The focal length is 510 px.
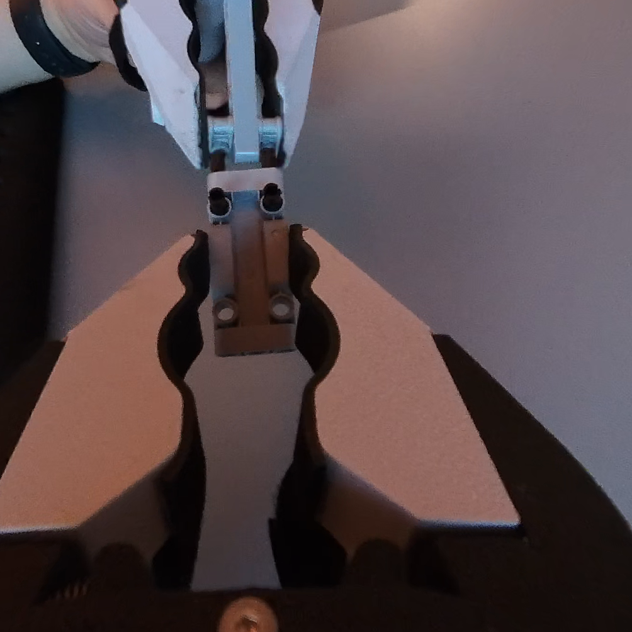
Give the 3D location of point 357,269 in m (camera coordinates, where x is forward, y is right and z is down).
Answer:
(0.114, 0.008, -0.011)

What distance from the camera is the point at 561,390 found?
7.99 inches

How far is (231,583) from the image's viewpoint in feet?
0.618

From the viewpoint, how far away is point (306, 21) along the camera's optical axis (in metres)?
0.179

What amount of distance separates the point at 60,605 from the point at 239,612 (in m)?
0.018

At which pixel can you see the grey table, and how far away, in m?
(504, 197), 0.242 m

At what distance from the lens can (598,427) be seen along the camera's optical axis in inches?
7.75

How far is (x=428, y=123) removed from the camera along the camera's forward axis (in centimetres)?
26.6

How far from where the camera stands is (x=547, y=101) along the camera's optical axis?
26.1cm

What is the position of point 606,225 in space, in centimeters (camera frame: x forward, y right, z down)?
(22.9, 12.1, -4.0)

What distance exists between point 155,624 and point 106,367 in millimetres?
45

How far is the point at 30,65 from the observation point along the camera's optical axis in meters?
0.281

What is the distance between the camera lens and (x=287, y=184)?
0.262m
